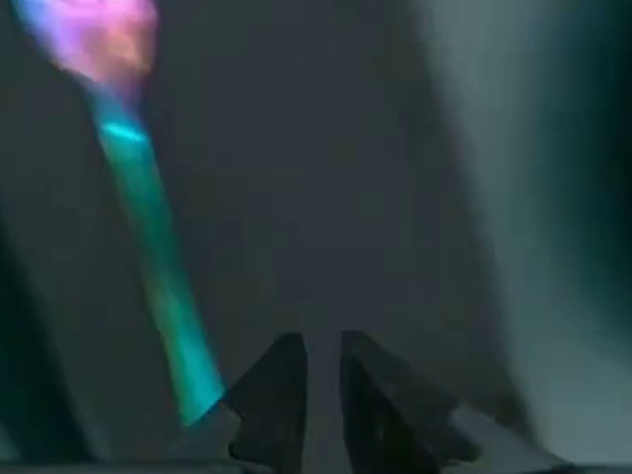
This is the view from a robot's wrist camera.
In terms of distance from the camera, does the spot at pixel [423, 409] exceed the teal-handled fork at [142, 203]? nope
